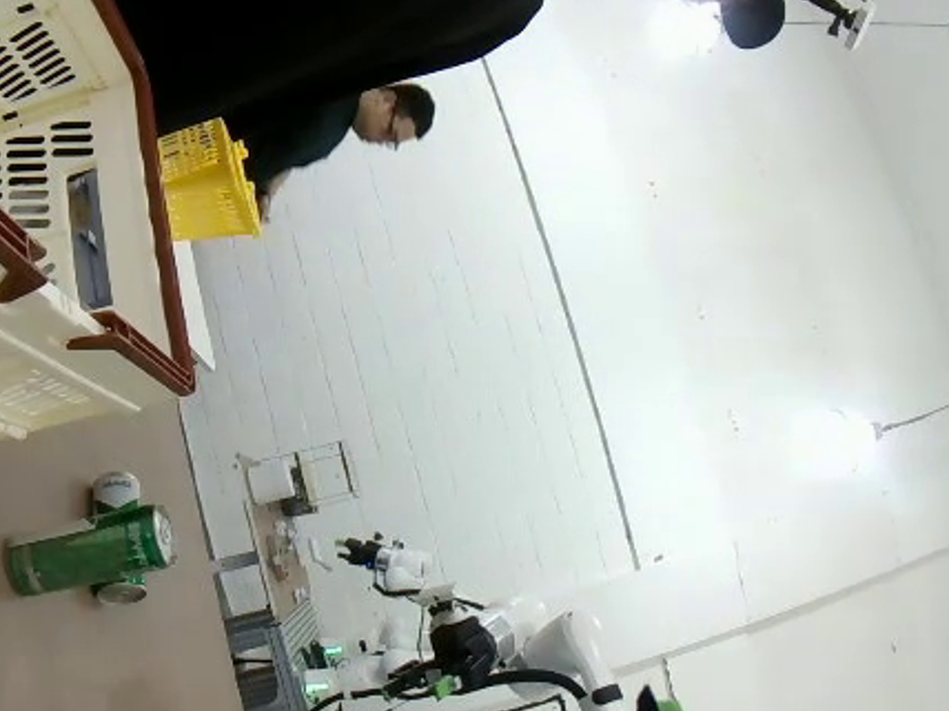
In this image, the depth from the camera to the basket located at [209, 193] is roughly 53 inches.
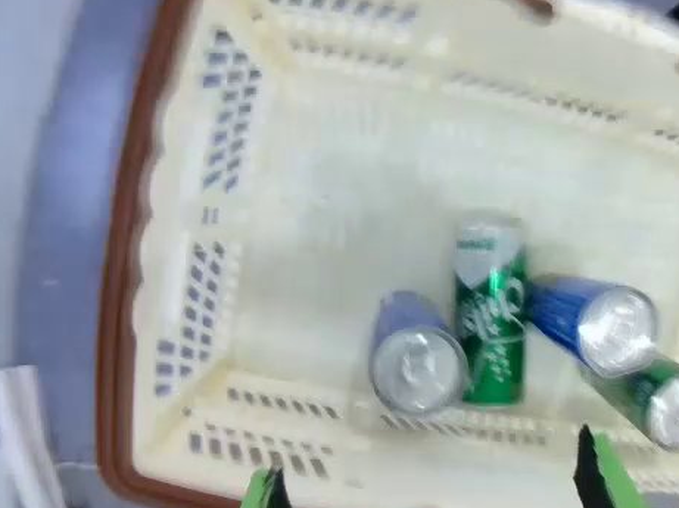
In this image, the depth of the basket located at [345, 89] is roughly 15 inches.
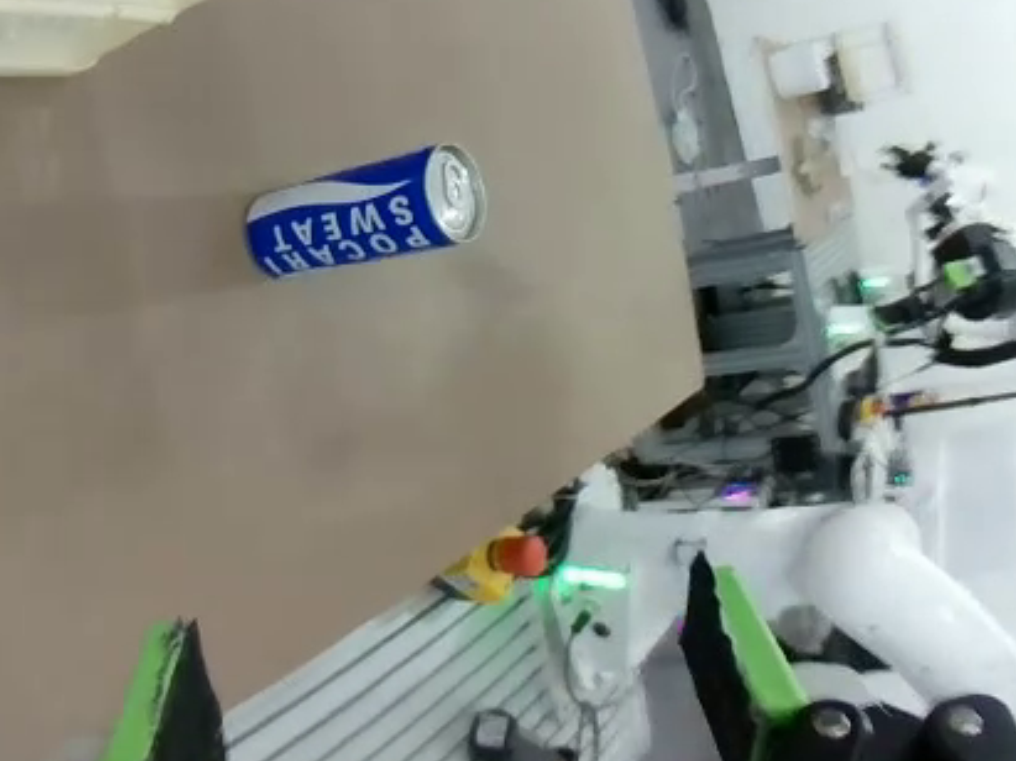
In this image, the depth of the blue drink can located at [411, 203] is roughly 17 inches.
